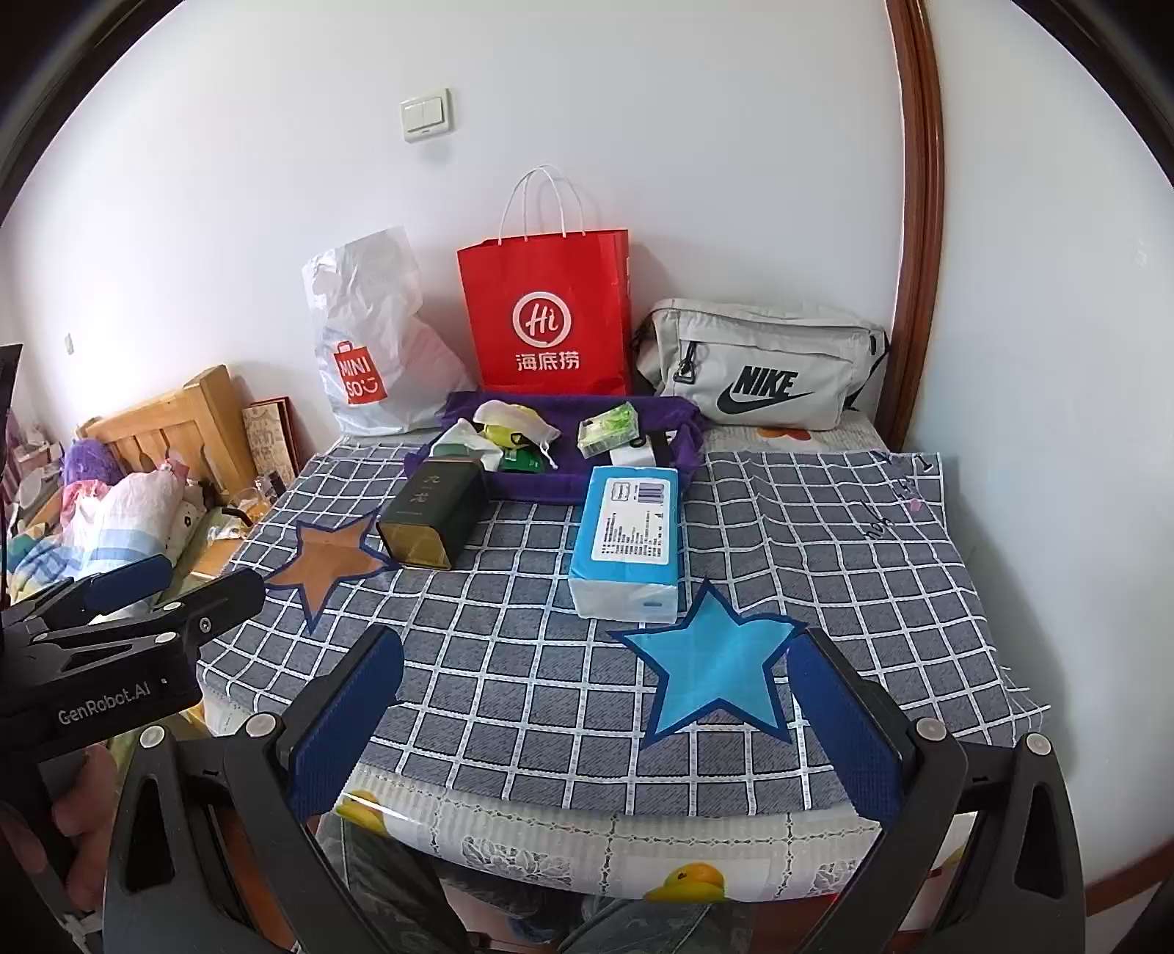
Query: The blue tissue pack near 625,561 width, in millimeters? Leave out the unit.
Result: 89
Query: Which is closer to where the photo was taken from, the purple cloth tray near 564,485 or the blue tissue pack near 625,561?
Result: blue tissue pack
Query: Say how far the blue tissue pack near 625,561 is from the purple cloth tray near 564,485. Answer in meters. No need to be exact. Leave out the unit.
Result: 0.16
